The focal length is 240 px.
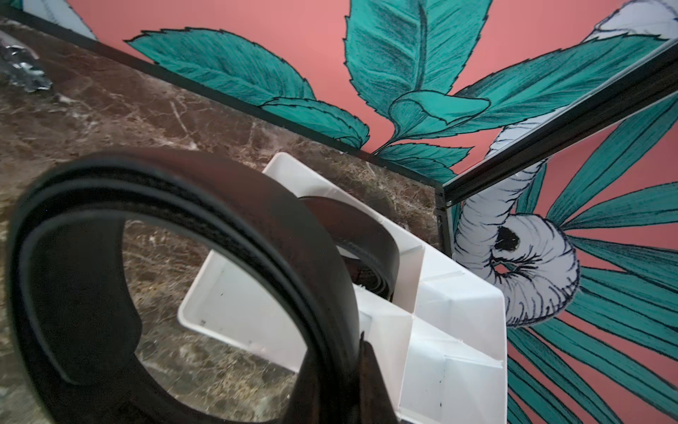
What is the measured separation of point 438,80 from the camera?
305 millimetres

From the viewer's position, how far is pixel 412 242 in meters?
0.272

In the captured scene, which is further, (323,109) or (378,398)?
(323,109)

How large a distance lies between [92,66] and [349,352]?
0.386 metres

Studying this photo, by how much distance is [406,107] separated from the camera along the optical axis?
1.126ft

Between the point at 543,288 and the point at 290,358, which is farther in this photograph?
the point at 543,288

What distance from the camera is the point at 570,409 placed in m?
0.268

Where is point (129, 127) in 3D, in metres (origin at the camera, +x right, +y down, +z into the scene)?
(-0.224, -0.091, 0.258)

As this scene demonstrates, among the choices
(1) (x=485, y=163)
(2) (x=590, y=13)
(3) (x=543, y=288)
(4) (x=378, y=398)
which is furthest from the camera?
(1) (x=485, y=163)

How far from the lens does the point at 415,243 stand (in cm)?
27.2

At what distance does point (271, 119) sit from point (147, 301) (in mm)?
252

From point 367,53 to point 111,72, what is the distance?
295 mm

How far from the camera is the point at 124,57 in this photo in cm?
29.0

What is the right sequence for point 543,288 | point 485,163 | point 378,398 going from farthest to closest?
point 485,163 > point 543,288 > point 378,398

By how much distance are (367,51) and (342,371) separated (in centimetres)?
31.4

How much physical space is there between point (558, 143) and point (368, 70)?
0.278 metres

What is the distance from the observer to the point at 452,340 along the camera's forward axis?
0.829ft

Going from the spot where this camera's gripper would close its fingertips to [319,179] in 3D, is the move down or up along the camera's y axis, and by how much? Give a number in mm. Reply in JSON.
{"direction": "up", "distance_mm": 85}

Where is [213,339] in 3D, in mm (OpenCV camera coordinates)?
(-116, 108, 226)

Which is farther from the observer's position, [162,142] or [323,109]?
[323,109]

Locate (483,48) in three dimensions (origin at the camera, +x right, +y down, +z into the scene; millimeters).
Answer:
(167, -177, 268)

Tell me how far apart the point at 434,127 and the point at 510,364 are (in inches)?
13.27

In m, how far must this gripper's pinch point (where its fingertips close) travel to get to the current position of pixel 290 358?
0.179

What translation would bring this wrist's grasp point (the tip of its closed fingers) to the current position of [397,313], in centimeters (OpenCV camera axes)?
(6.2, 4.1, 14.8)

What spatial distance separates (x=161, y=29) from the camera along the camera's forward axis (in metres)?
0.281

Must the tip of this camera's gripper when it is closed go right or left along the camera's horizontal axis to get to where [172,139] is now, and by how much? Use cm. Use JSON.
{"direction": "left", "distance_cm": 18.7}

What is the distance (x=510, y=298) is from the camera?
1.158 feet
